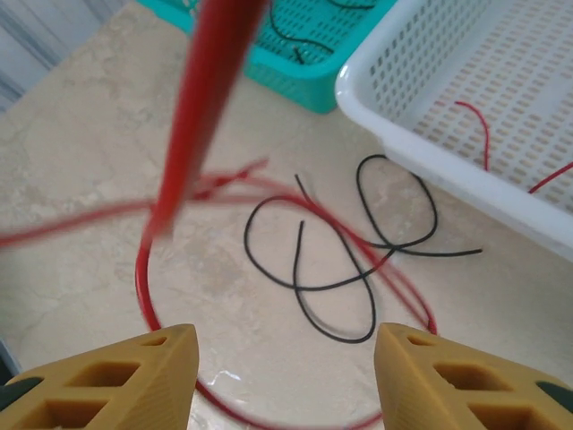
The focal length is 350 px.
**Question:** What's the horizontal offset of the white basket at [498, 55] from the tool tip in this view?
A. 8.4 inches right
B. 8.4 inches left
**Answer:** A.

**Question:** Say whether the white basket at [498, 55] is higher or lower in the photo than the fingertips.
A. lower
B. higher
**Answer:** B.

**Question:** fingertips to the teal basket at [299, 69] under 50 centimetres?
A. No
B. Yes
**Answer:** B.

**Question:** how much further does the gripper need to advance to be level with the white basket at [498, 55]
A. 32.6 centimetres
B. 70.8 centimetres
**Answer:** A.

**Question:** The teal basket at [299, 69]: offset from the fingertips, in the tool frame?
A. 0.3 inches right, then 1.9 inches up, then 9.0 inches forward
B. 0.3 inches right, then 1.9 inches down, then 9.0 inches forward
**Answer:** A.

